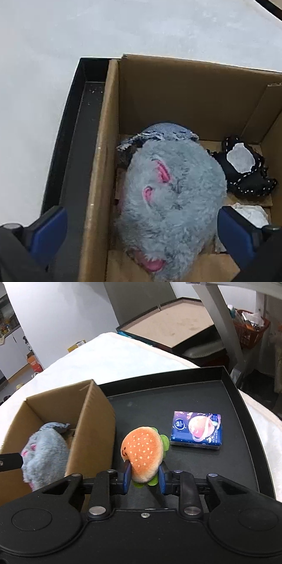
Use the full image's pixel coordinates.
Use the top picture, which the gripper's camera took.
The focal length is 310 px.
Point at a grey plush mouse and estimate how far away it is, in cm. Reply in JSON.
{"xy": [172, 197], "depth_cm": 19.3}
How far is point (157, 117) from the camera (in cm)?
26.7
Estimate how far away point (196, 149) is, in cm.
21.7
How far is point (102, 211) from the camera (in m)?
0.178
